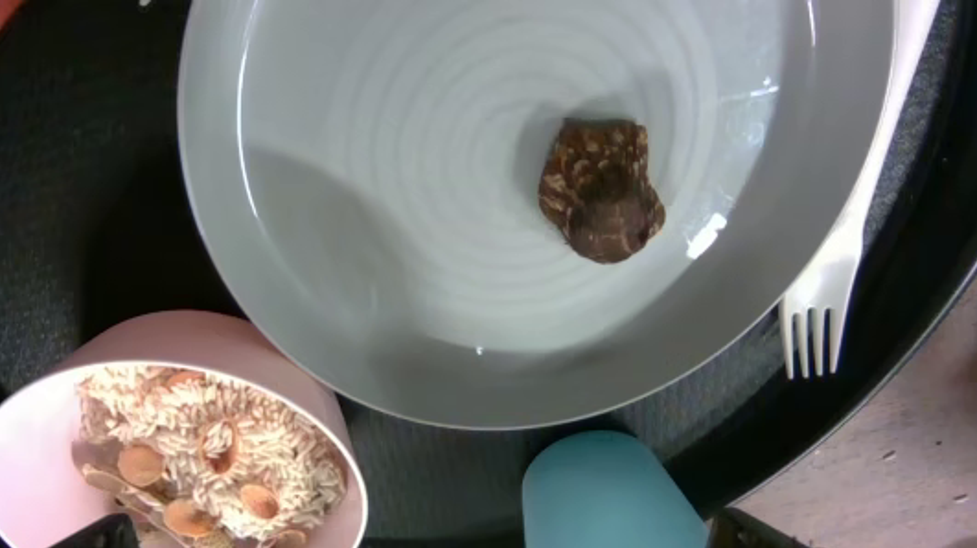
If I add a logo on one half, which half keeps it off the part of the round black tray located at [41, 258], right or left?
Answer:
right
In a 1x2 grid whose cells are indexed by decreasing x, which cell contains the round black tray located at [41, 258], column 0 or column 1?
Answer:
column 1
